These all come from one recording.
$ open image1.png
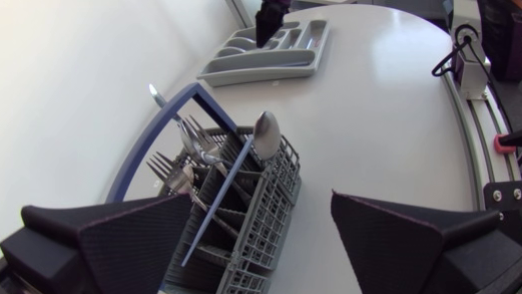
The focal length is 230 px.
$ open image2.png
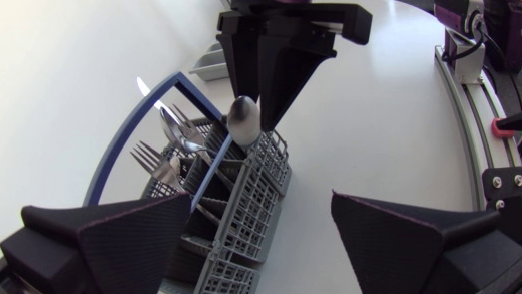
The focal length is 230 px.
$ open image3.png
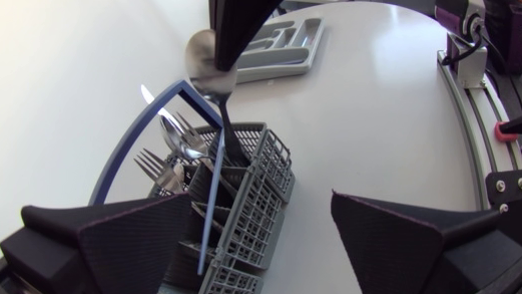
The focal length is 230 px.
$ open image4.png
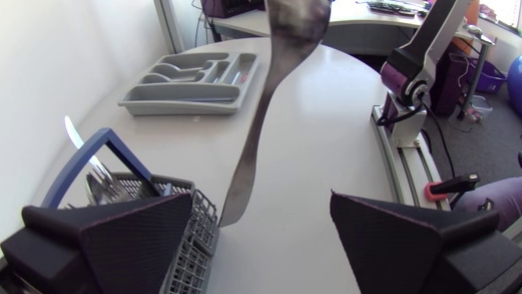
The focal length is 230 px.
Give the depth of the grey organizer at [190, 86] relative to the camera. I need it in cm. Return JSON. {"value_cm": 55.3}
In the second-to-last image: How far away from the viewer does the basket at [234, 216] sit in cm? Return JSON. {"value_cm": 20.8}
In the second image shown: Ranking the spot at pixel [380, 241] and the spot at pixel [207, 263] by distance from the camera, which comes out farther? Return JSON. {"value": "spot at pixel [207, 263]"}
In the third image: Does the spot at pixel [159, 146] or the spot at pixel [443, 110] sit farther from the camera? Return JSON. {"value": "spot at pixel [159, 146]"}
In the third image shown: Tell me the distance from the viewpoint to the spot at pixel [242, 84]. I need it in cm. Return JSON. {"value_cm": 59.8}
